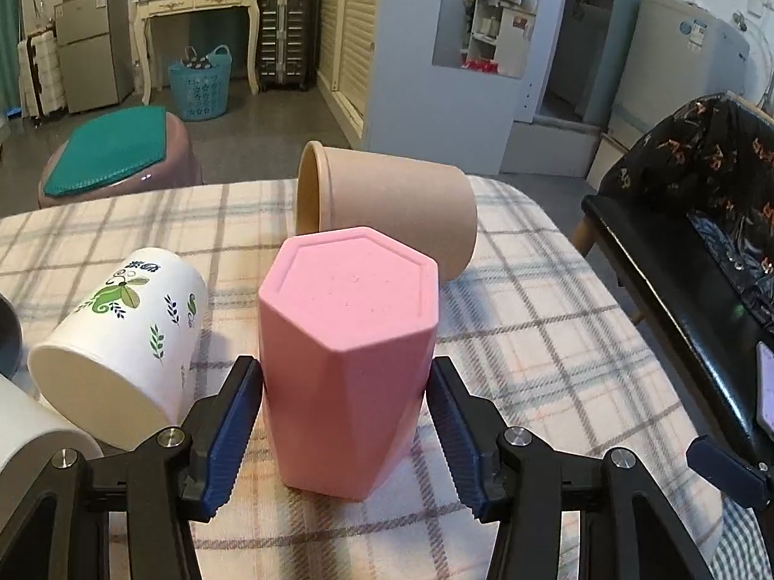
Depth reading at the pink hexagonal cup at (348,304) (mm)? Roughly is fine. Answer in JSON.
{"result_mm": 94}

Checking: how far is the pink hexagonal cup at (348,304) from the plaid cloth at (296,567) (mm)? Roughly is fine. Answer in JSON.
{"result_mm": 115}

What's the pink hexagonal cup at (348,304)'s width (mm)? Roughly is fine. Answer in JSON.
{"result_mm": 46}

